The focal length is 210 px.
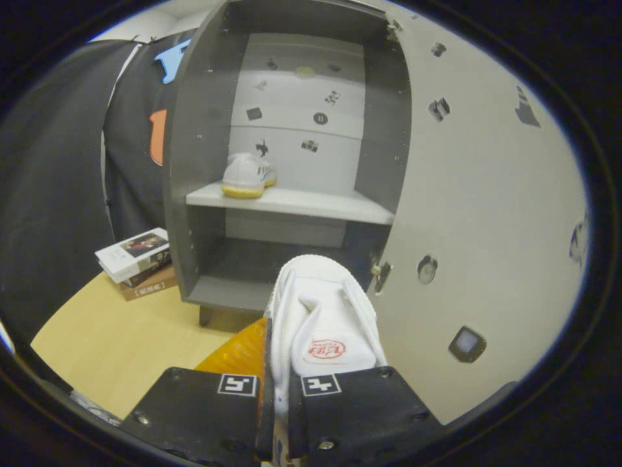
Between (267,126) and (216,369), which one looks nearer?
(216,369)

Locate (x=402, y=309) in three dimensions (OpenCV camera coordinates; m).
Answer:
(0.139, 0.126, 0.268)

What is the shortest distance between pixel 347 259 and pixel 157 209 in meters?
0.731

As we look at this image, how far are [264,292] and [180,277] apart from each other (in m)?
0.170

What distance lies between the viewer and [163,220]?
682mm

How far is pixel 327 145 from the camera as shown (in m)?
0.506

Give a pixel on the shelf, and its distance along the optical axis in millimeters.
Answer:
(289, 202), 325 millimeters

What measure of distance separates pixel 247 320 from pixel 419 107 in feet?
2.047

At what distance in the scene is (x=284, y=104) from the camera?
446 millimetres

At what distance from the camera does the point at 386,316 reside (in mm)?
301

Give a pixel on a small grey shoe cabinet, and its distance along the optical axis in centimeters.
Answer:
[199, 162], 32.2 centimeters

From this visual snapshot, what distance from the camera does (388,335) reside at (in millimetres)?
277

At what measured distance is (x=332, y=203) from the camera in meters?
0.366

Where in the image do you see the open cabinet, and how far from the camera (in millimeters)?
[199, 194], 308 millimeters

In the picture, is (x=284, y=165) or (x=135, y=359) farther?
(x=284, y=165)

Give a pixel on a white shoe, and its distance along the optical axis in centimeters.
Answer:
(247,175), 28.9 centimeters

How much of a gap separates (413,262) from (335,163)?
0.374 metres

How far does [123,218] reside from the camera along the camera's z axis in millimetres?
629

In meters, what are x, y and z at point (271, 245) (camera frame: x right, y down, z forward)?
(-0.112, 0.039, 0.582)

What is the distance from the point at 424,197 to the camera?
0.844ft

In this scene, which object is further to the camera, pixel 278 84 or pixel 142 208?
pixel 142 208
